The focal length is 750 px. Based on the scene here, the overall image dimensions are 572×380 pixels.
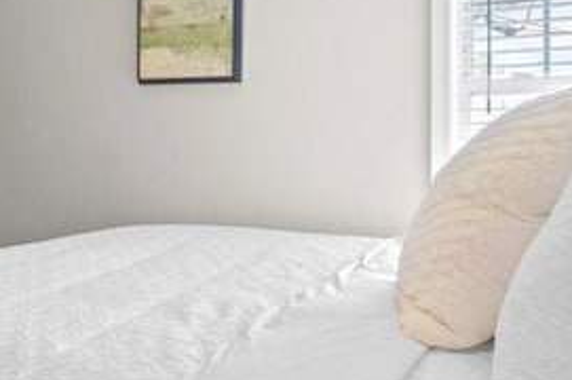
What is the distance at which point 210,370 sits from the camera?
1.31m

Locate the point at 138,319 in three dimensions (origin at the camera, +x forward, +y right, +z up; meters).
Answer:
(1.57, -0.31, -0.27)

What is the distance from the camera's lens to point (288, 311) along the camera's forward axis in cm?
163

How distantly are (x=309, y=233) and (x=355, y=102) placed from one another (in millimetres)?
526

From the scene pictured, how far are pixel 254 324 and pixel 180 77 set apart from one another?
1.85 meters

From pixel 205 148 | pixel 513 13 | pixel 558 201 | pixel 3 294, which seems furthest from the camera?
pixel 205 148

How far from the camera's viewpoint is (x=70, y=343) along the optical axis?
1.41 m

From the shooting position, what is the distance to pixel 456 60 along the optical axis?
276 centimetres

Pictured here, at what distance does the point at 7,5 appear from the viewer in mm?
3613

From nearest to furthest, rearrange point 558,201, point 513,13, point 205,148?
point 558,201, point 513,13, point 205,148

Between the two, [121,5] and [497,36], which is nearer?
[497,36]

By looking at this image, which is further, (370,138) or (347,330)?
(370,138)

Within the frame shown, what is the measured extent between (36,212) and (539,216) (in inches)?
108

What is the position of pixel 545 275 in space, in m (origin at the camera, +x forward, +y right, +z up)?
(1.18, 0.36, -0.12)

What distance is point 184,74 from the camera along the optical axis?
3185mm

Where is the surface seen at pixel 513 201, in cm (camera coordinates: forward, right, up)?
(143, 39, -2)

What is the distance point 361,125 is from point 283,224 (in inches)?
19.9

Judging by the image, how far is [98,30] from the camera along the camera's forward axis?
339cm

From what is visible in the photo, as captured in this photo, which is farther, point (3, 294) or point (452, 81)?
point (452, 81)

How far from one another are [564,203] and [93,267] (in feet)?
4.25

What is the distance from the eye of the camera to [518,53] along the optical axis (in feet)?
8.86

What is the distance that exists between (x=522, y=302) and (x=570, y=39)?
1.67 metres

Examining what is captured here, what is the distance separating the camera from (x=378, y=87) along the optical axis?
2.87 m
